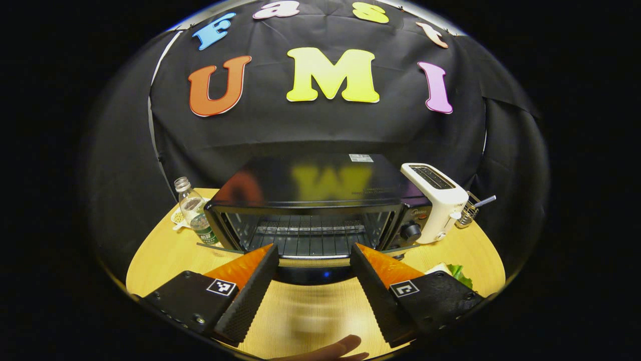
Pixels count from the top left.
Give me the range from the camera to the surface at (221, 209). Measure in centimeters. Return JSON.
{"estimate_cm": 18.0}

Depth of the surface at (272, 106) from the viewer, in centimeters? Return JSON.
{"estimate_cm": 49.7}

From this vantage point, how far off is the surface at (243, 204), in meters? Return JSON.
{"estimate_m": 0.182}

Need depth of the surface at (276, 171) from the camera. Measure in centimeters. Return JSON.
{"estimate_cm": 26.8}

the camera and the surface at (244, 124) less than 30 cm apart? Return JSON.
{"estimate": false}

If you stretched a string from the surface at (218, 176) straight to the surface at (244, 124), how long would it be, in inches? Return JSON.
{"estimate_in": 11.2}

